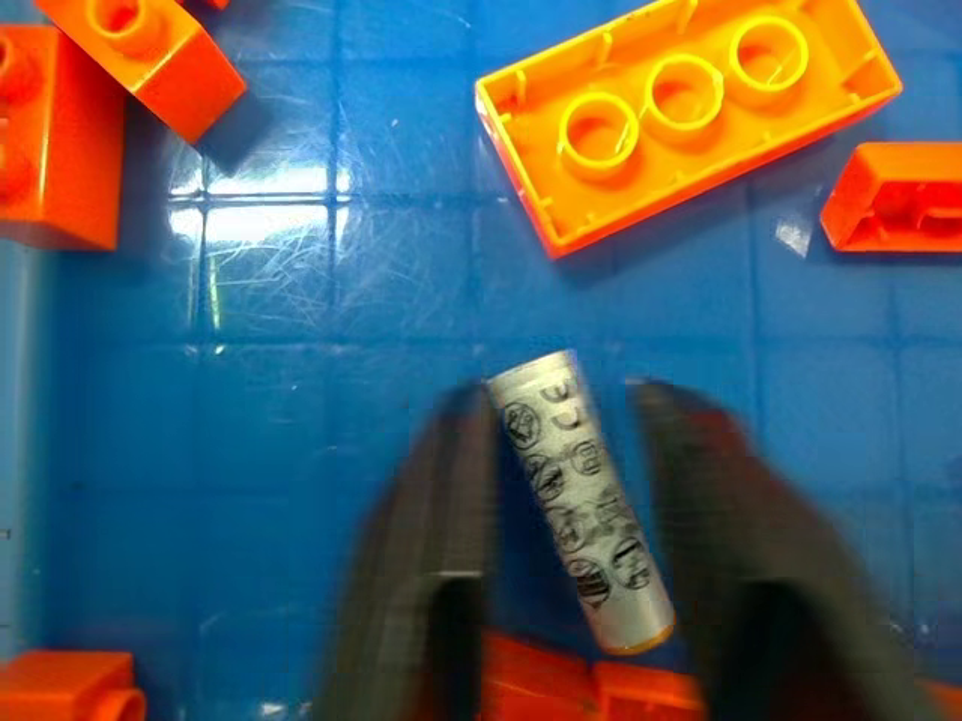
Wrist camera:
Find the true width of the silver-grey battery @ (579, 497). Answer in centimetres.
1.4 centimetres
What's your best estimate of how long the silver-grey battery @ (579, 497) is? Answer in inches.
Around 2.0 inches long.
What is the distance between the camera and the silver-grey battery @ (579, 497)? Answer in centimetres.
9.9 centimetres or so.
